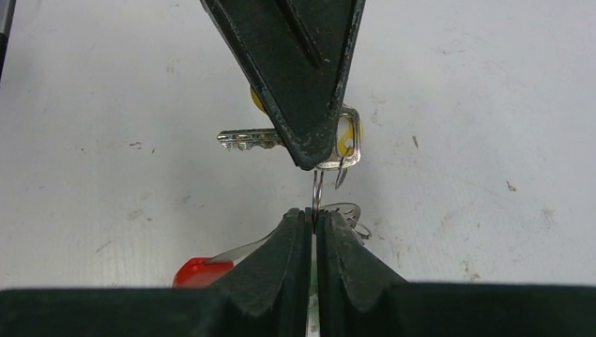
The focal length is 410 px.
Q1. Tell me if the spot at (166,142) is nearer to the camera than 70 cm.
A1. yes

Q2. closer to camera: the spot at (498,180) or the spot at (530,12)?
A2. The spot at (498,180) is the nearer one.

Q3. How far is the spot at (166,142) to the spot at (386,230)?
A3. Around 19.2 cm, point to point.

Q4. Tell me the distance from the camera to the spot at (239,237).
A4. It's roughly 30.6 cm from the lens.

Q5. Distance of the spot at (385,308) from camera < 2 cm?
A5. no

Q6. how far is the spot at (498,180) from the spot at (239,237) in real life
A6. The distance is about 22.8 cm.

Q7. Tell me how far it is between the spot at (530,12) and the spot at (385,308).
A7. The distance is about 54.7 cm.

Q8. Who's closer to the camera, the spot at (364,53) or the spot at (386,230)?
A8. The spot at (386,230), I think.

